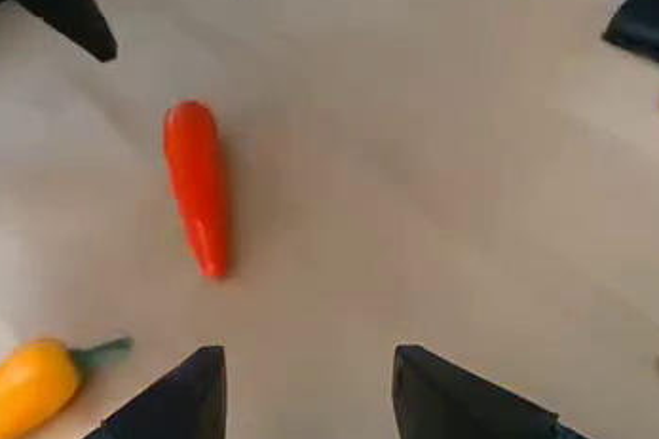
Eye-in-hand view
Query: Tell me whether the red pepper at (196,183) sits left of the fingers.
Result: yes
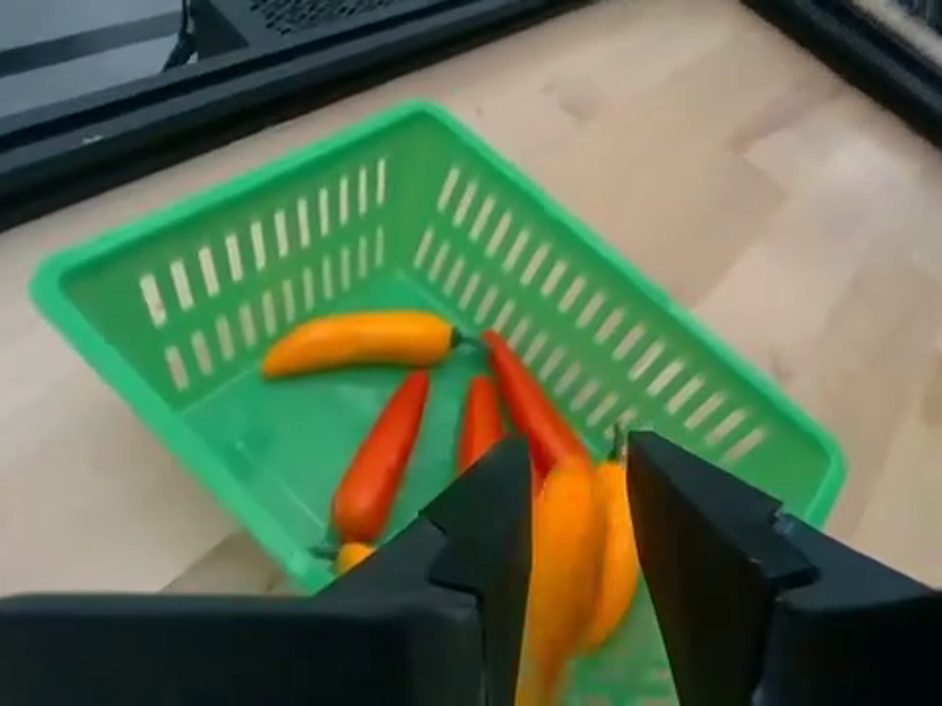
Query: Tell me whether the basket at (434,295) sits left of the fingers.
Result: yes
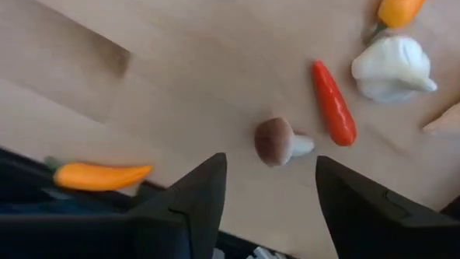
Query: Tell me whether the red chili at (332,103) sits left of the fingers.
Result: no
